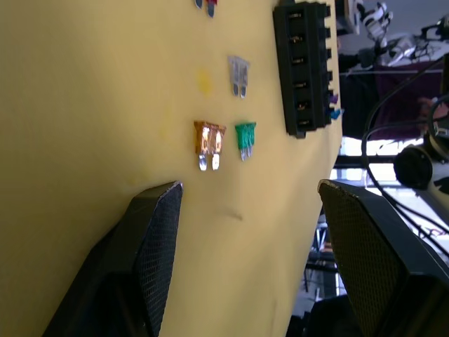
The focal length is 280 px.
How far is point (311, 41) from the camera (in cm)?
19.6
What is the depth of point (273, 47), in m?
0.197
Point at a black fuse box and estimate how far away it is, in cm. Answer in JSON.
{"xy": [302, 33], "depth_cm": 19.6}
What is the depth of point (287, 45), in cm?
19.7
